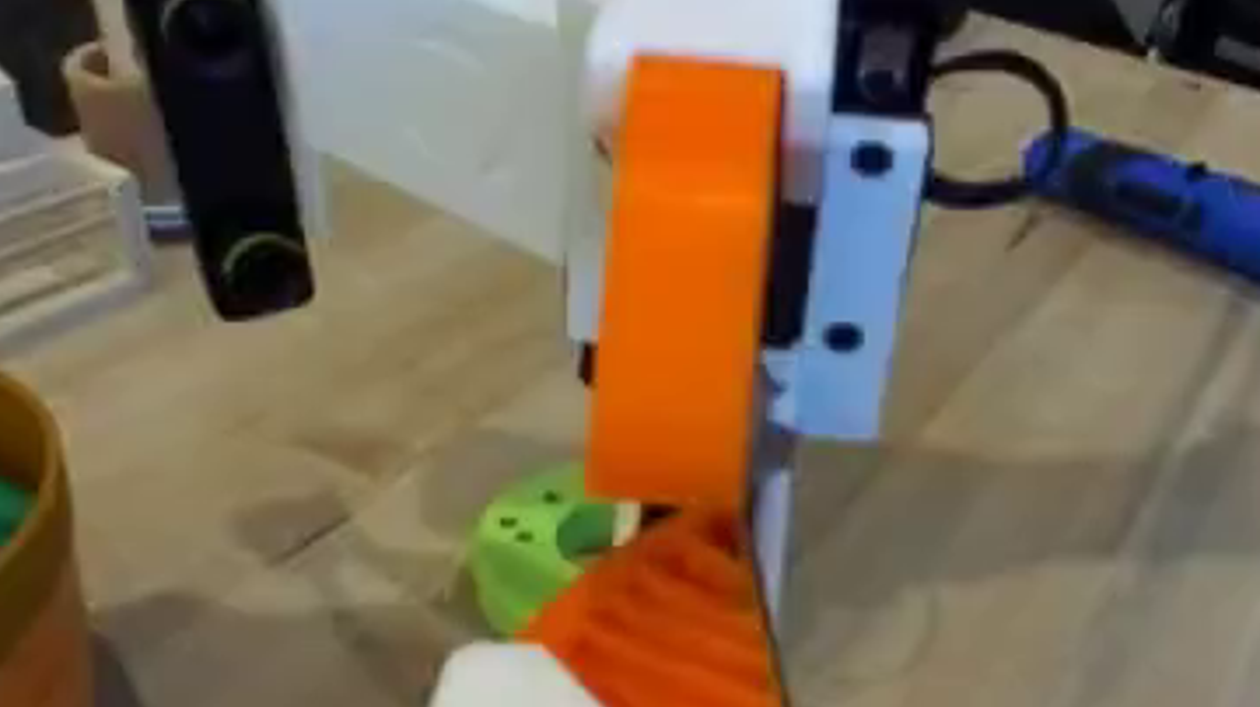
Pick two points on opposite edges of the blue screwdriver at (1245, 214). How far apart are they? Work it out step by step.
True span ≈ 4.3 cm
Endpoints: (1228, 266), (1256, 183)
Apparent span = √((1256 - 1228)² + (266 - 183)²) = 88 px
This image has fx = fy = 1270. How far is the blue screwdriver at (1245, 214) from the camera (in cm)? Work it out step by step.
Depth = focal length × true span / apparent span = 1270 × 4.3 / 88 = 62.1 cm
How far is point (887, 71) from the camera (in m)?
0.221
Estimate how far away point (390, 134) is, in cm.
28.3
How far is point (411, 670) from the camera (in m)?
0.379
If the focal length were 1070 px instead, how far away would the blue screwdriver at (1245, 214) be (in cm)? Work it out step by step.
Depth = focal length × true span / apparent span = 1070 × 4.3 / 88 = 52.3 cm
